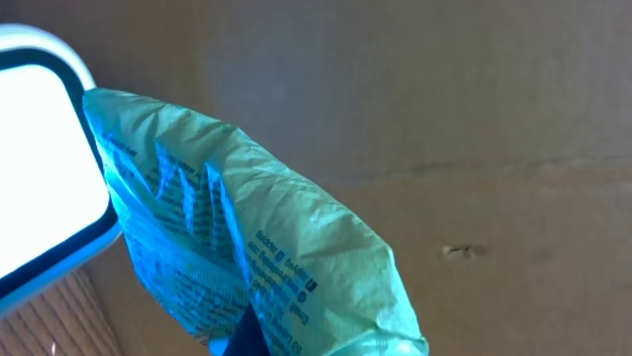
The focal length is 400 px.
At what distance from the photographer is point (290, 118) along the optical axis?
19.2 cm

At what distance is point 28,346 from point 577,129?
0.283 metres

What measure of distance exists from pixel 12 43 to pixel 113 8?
79 millimetres

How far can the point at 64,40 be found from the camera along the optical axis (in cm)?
20.7

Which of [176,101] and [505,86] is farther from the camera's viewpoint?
[176,101]

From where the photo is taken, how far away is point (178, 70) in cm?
19.7

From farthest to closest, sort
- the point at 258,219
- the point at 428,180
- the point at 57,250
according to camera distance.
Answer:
the point at 428,180 → the point at 57,250 → the point at 258,219

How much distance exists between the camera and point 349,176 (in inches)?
7.68

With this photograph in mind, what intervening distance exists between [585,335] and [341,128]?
0.513ft

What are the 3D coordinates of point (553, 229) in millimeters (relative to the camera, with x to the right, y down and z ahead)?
(107, 23, 181)

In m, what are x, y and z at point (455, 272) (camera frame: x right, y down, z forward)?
(0.069, 0.047, 0.200)

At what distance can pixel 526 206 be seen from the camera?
7.10 inches

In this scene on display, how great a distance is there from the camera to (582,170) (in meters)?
0.170

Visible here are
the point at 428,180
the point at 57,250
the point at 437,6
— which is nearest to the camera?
the point at 57,250

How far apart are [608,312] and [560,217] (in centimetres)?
5.5

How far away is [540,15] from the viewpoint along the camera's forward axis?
0.154 meters

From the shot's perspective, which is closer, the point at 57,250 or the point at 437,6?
the point at 57,250

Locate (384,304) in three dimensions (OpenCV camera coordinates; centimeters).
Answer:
(1.2, 2.3, 7.2)

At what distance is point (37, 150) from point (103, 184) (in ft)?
0.087

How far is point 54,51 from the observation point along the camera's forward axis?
0.448 feet

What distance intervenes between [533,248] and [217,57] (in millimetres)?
174

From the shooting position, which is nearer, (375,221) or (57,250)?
(57,250)

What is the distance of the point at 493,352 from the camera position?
0.692 feet
